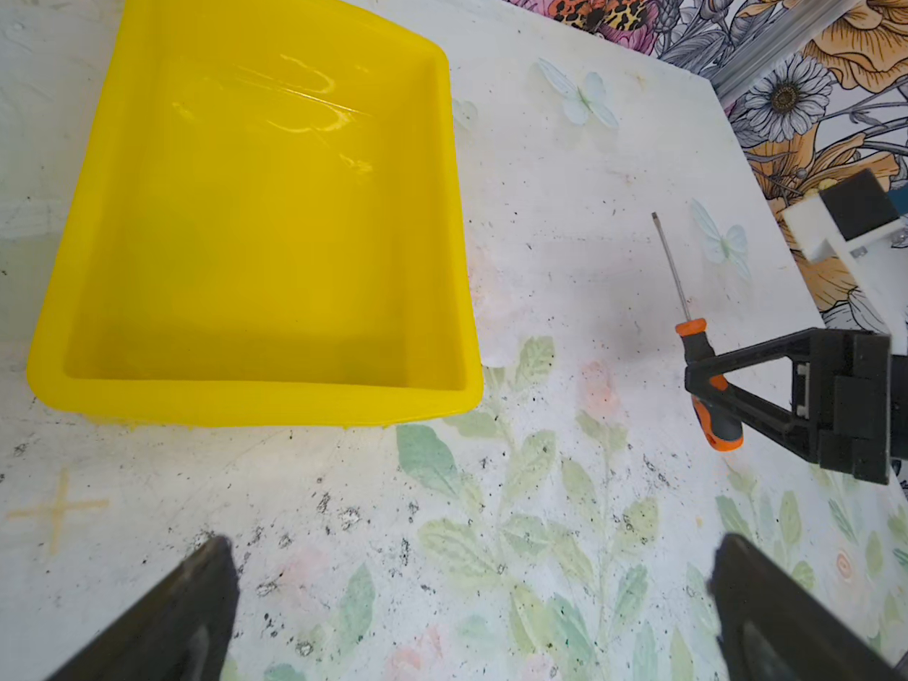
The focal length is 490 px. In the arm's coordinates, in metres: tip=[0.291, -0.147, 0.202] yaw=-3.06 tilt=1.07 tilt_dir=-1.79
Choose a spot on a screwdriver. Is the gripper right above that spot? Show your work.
Screwdriver: pixel (719, 424)
Where the gripper would land: (284, 586)
Offset right in the image ≈ 0.229 m
Offset up in the image ≈ 0.082 m
Image right, in the arm's axes = (cos(yaw), sin(yaw)) = (cos(-3.06), sin(-3.06)) = (-0.997, -0.082)
Image up, in the arm's axes = (-sin(yaw), cos(yaw)) = (0.082, -0.997)
Move = offset right · image right + offset up · image up = 0.229 · (-0.997, -0.082) + 0.082 · (0.082, -0.997) = (-0.222, -0.101) m
Goal = tip + move = (0.291, -0.147) + (-0.222, -0.101) = (0.069, -0.248) m
Distance to move = √((-0.222)² + (-0.101)²) = 0.244 m
Lined up (within 0.02 m)? 0.244 ≥ 0.02, so no
